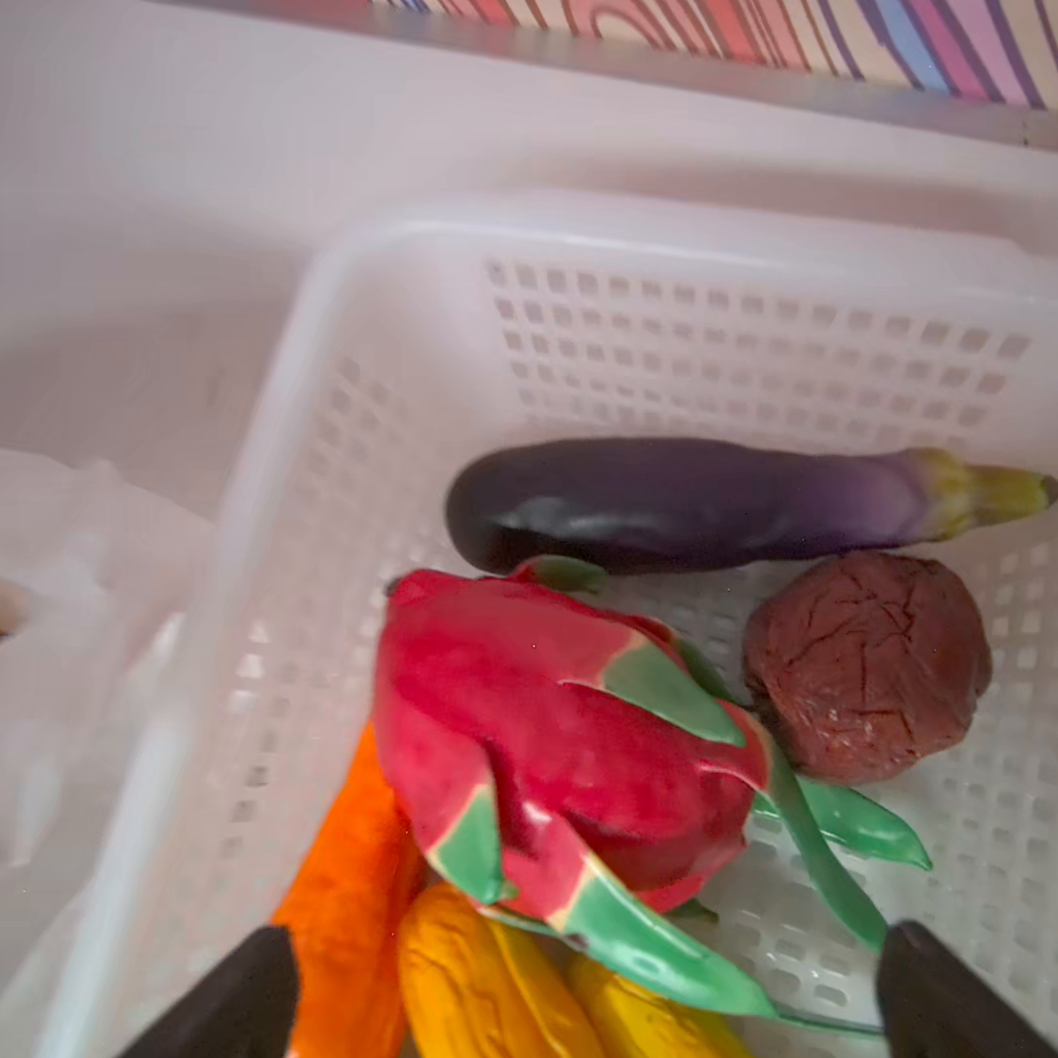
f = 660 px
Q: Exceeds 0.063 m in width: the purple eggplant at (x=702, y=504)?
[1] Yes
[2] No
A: 2
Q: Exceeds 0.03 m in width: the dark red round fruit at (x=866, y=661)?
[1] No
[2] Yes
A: 2
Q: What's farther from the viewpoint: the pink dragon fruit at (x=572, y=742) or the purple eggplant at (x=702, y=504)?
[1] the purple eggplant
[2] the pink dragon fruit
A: 1
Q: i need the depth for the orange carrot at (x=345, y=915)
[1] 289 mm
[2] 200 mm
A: 2
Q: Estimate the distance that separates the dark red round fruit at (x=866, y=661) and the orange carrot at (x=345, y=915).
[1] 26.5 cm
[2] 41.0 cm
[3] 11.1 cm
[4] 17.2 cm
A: 4
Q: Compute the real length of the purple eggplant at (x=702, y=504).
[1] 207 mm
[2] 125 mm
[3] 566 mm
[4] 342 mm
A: 1
